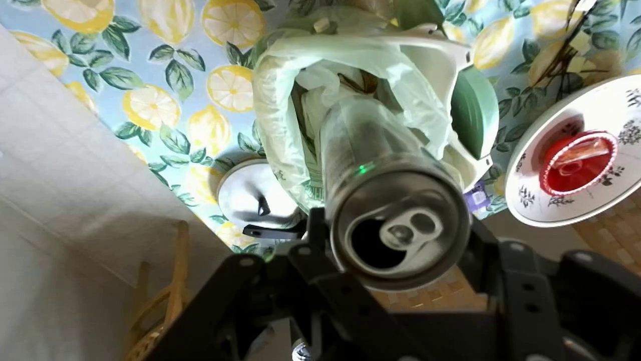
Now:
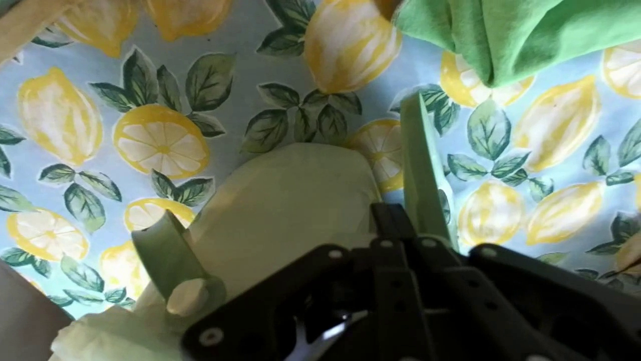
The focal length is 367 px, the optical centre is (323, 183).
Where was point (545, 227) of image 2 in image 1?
[482, 57]
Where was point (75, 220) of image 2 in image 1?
[172, 91]
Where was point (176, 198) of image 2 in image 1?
[242, 64]
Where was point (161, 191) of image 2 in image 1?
[232, 59]
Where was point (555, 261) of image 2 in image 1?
[493, 83]
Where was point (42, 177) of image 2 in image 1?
[151, 57]
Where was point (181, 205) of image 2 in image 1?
[246, 69]
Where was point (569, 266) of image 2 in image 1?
[501, 86]
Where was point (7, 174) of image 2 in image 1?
[126, 58]
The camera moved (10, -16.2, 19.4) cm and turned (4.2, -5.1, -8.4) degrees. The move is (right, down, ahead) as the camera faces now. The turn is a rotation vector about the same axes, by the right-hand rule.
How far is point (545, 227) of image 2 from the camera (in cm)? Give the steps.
Match in image 1: (482, 57)
Lens distortion: small
Without the rotation = (482, 57) rotated by (-4.2, 5.1, 8.4) degrees = (534, 109)
Parallax in y = 109 - 227 = -118 px
Pixels from centre = 109 - 183 = -74 px
Depth = (focal length × move down - pixels from centre × move ahead) / parallax = (367 × (-16.2) - (-74) × 19.4) / (-118) = (-5945.4 - (-1435.6)) / (-118) = -4509.8 / (-118) = 38.2 cm
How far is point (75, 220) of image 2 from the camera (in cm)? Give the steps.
Match in image 1: (172, 91)
Lens distortion: small
Without the rotation = (172, 91) rotated by (-4.2, 5.1, 8.4) degrees = (223, 104)
Parallax in x = 223 - 75 = 148 px
Pixels from centre = 223 - 323 = -100 px
Depth = (focal length × move right - pixels from centre × move ahead) / parallax = (367 × 10 - (-100) × 19.4) / 148 = (3670 - (-1940)) / 148 = 5610 / 148 = 37.9 cm
